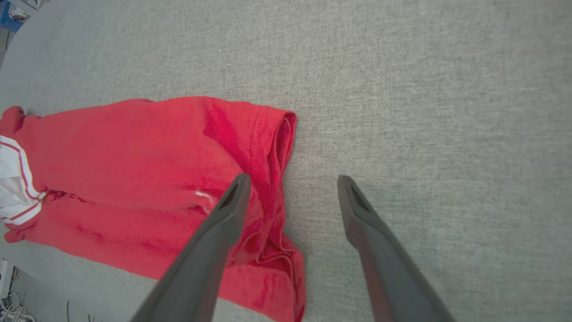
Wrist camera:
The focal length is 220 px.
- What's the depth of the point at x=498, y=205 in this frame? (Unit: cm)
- It's roughly 10.0 cm from the lens.
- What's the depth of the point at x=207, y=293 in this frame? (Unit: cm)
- It's roughly 6.4 cm from the lens.
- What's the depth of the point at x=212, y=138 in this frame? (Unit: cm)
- It's roughly 14.7 cm from the lens.
